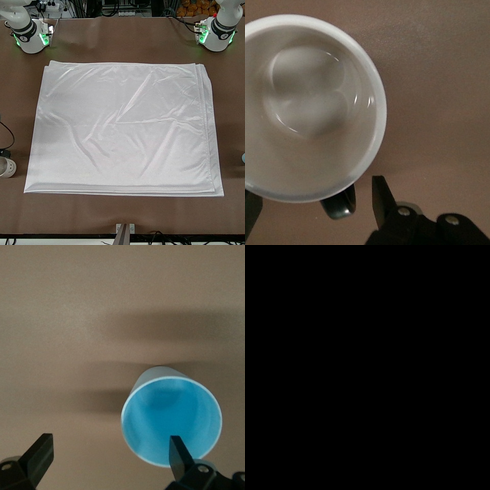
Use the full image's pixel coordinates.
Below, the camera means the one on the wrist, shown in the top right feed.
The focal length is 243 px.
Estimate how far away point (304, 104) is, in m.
0.21
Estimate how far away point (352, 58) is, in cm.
17.8
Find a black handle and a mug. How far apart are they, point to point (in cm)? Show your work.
Black handle: pixel (341, 204), depth ≈ 15.8 cm
Mug: pixel (291, 107), depth ≈ 20.8 cm
Gap across the image ≈ 7.3 cm
Depth gap = 20.8 - 15.8 = 5.0 cm
Total distance = sqrt(gap across the image^2 + depth gap^2) = sqrt(7.3^2 + 5.0^2) = 8.8 cm
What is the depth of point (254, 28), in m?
0.12
